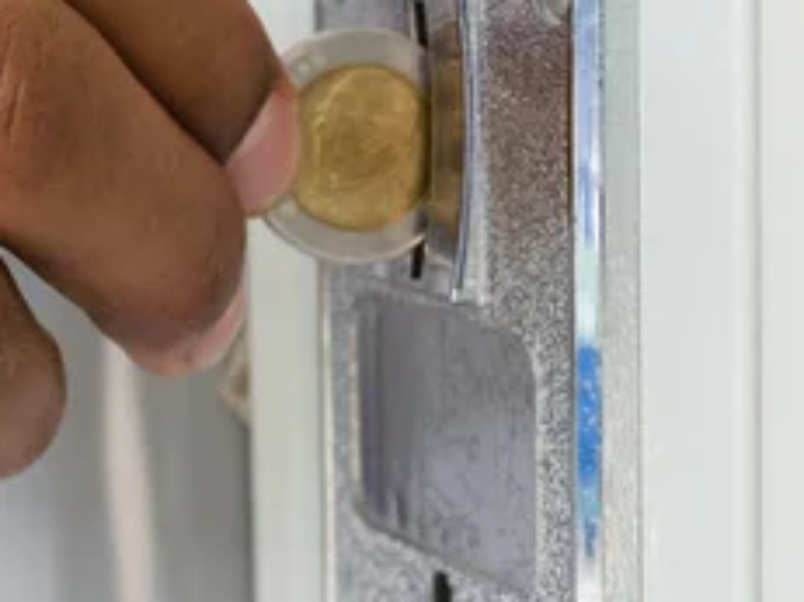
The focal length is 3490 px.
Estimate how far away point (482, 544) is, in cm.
37.8
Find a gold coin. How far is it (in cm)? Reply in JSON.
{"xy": [363, 147], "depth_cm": 37.5}
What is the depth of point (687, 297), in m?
0.338
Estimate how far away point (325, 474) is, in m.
0.407
